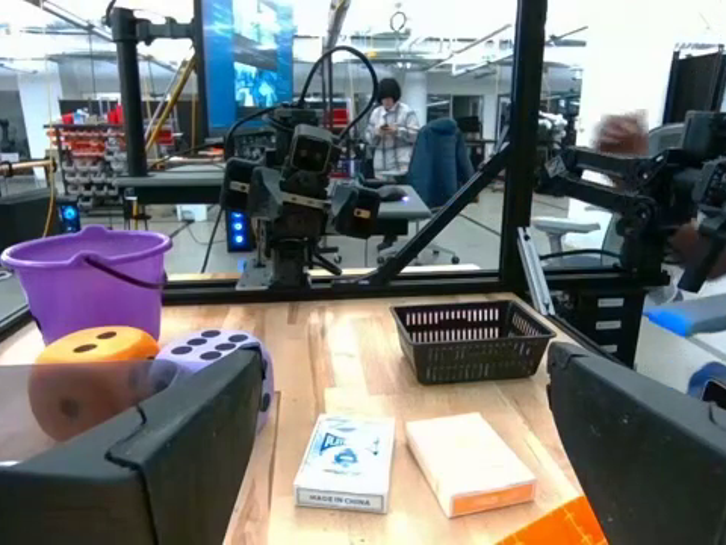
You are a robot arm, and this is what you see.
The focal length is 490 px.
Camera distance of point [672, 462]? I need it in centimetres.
6.8cm or so.
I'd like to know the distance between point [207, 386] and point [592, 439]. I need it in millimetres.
Approximately 68mm.
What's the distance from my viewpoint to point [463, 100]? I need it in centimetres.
Depth: 389.8cm.
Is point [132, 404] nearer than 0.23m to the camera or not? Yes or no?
No.
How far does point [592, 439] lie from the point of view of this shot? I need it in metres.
That's 0.087m.
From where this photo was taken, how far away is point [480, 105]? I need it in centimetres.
It's roughly 389.6cm from the lens.
